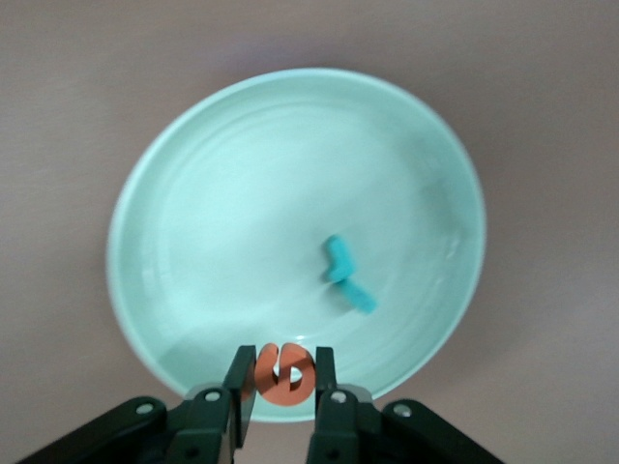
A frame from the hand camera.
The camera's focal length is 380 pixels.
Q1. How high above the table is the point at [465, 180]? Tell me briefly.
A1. It's 0.024 m up.

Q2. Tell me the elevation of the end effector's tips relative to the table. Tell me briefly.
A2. The drop is 0.067 m.

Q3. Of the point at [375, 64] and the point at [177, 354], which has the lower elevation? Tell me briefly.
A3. It's the point at [375, 64].

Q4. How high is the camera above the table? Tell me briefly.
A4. It's 0.201 m up.

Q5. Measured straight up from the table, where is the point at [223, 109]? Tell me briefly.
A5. It's 0.016 m up.

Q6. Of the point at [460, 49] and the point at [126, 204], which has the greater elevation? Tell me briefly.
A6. The point at [126, 204] is higher.

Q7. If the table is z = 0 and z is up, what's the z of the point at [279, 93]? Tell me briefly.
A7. It's 0.016 m up.

